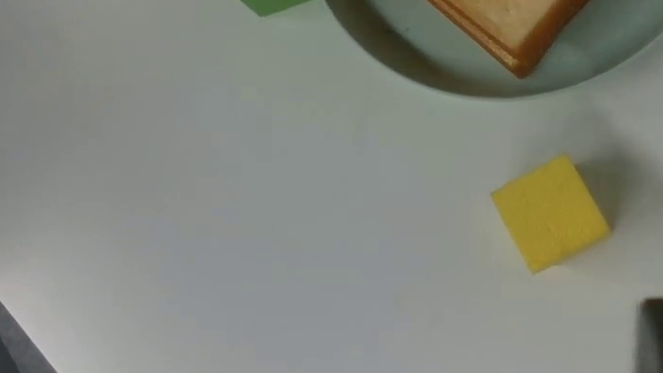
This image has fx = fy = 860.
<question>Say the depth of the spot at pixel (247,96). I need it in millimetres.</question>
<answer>About 414 mm from the camera.</answer>
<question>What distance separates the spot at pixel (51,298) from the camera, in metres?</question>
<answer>The camera is 0.433 m from the spot at pixel (51,298).</answer>
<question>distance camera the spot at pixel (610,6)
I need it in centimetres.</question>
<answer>36.2 cm.</answer>
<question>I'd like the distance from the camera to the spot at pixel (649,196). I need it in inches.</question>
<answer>13.7 in or so.</answer>
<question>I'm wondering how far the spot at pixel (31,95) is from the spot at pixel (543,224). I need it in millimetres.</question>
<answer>Roughly 269 mm in a straight line.</answer>
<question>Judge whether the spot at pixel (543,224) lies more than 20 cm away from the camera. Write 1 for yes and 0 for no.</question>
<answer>1</answer>
